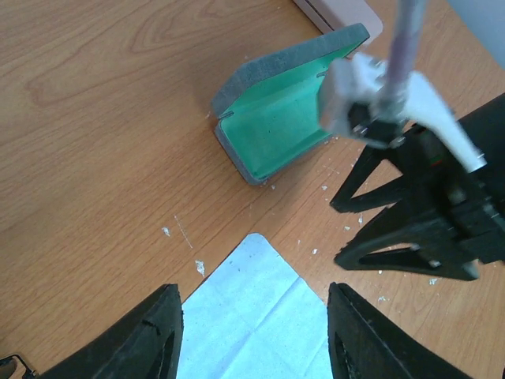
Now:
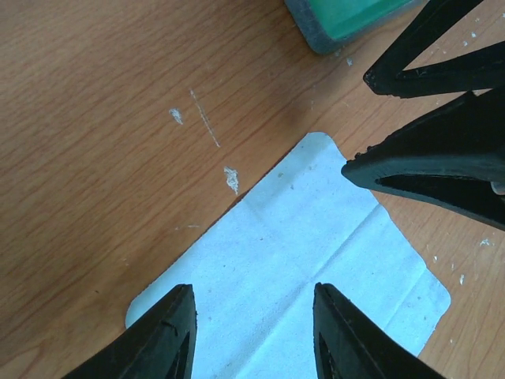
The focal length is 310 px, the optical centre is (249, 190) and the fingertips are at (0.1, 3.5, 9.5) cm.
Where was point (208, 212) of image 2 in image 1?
[186, 289]
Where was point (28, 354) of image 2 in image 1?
out of view
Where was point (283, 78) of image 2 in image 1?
[231, 202]
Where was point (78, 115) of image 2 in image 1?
[110, 236]
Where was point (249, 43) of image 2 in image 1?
[209, 183]
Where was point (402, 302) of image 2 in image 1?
[321, 344]
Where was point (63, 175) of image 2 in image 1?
[101, 271]
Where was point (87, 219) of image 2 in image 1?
[114, 296]
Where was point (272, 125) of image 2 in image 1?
[225, 232]
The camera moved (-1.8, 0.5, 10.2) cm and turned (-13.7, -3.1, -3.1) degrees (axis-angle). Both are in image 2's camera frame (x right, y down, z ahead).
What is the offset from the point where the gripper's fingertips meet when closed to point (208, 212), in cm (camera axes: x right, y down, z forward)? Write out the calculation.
In image 1: (186, 289)
Lens distortion: small
Without the rotation = (186, 289) rotated by (13.7, 3.1, 3.1) degrees = (203, 208)
Disparity in x = 203 − 208 = -5 px, too small to triangulate
Estimated depth ≈ 14.2 cm
Right of the camera = (x − centre x) × depth / focal length = (208 − 249) × 14.2 / 310 = -1.9 cm
Down from the camera = (y − centre y) × depth / focal length = (212 − 190) × 14.2 / 310 = 1.0 cm
From the fingertips = (right, down, depth) − fingertips = (-1.9, 1.0, 14.2) − (0.1, 3.5, 9.5) = (-2.0, -2.5, 4.7) cm
Would closing now pinch that exact spot? no
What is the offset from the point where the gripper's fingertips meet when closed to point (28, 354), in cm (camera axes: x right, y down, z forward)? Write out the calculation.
In image 1: out of view, so can't triangulate
Estimated depth ≈ 11.3 cm
Right of the camera = (x − centre x) × depth / focal length = (28 − 249) × 11.3 / 310 = -8.1 cm
Down from the camera = (y − centre y) × depth / focal length = (354 − 190) × 11.3 / 310 = 6.0 cm
From the fingertips = (right, down, depth) − fingertips = (-8.1, 6.0, 11.3) − (0.1, 3.5, 9.5) = (-8.2, 2.5, 1.8) cm
Would closing now pinch that exact spot? no
